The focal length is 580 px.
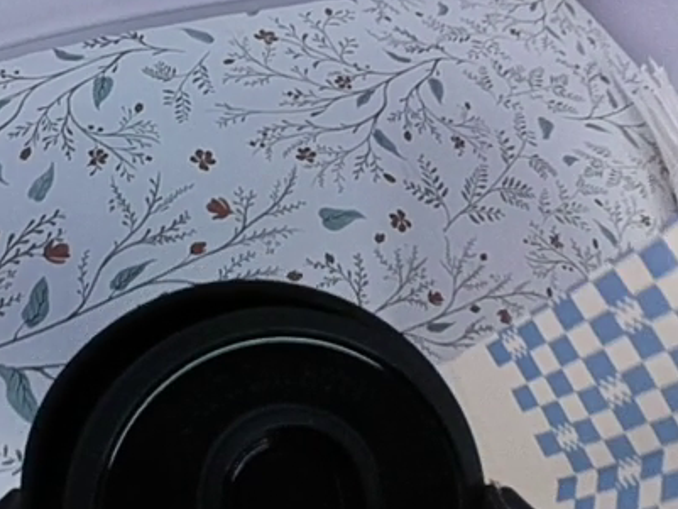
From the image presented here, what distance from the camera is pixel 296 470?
0.290 feet

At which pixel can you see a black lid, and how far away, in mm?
[229, 396], 88 mm

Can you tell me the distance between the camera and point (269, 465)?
0.09 meters

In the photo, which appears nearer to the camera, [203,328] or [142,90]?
[203,328]

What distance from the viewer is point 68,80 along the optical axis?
370 millimetres

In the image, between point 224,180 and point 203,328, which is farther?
point 224,180

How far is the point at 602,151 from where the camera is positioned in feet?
1.76

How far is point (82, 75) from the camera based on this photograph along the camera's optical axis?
1.233ft

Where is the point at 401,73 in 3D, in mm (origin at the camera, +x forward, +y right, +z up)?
(486, 57, 157)

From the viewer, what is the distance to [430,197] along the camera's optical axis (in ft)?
1.39

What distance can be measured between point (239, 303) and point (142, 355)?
0.02m

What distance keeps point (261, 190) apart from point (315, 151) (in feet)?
0.19

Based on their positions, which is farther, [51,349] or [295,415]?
[51,349]

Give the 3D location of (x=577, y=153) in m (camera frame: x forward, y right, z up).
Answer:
(0.520, 0.232, 0.094)

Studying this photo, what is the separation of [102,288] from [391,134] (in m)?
0.25

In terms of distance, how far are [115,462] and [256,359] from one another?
0.03 m

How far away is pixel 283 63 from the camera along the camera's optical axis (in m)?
0.45

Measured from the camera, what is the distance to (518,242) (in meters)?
0.43
